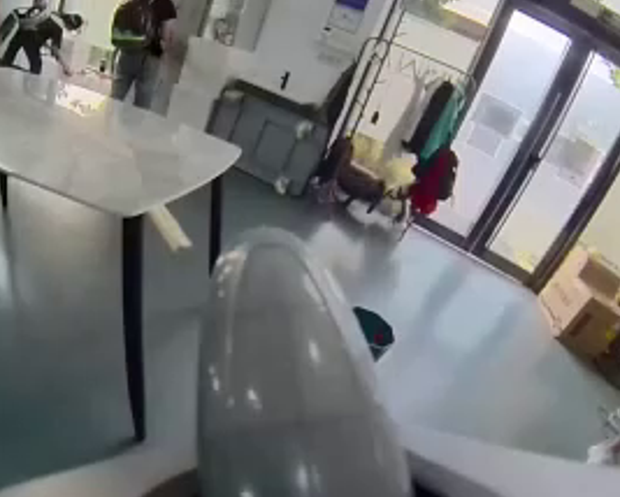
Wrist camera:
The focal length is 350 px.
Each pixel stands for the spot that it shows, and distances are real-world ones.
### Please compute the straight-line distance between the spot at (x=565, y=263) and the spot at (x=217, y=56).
12 ft

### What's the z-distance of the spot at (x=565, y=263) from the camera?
9 ft

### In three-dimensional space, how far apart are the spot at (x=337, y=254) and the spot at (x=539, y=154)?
7 ft

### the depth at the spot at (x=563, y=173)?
9 ft

